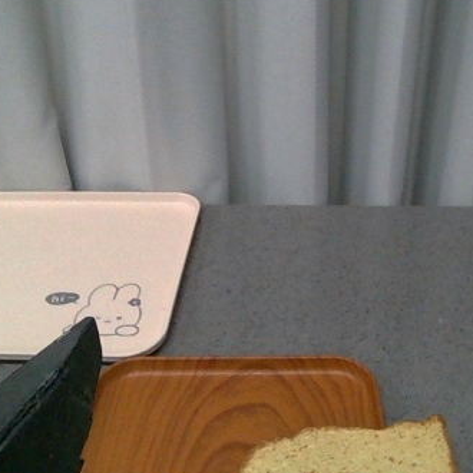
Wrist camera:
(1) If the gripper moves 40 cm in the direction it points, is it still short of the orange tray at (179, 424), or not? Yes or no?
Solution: No.
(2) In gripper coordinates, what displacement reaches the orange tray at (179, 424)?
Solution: You'd move 8.0 cm to the left, 28.1 cm down and 20.4 cm forward.
